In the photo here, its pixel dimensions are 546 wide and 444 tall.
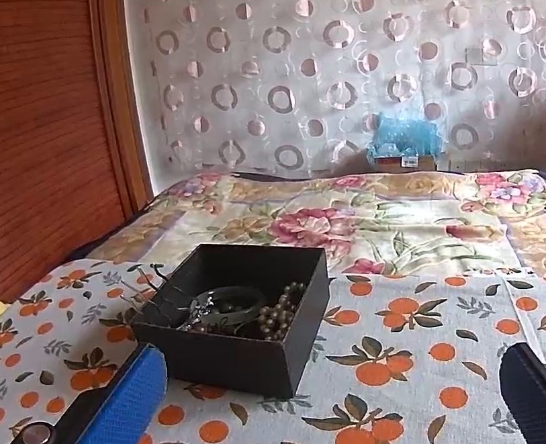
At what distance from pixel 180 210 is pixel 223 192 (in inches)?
7.69

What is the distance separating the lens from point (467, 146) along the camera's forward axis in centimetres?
193.3

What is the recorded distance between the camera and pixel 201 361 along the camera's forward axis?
290 millimetres

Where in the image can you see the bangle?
(228,300)

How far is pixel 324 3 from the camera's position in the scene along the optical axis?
1862mm

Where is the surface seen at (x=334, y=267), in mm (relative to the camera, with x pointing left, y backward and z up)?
(-145, -969, -108)

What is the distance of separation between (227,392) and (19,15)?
115.5 cm

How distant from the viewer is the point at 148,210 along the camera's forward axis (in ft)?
4.66

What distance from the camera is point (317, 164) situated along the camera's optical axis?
7.289 feet

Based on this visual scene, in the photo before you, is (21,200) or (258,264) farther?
(21,200)

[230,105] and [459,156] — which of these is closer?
[459,156]

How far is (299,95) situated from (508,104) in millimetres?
1083

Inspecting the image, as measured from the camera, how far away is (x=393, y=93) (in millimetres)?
1985

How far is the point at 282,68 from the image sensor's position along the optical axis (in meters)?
2.05

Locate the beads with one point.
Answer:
(285,307)

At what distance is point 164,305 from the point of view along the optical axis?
34.3cm

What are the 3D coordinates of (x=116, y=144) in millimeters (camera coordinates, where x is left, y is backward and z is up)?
(568, -1399, 275)

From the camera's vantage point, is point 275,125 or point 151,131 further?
point 151,131

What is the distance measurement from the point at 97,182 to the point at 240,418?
4.012 ft
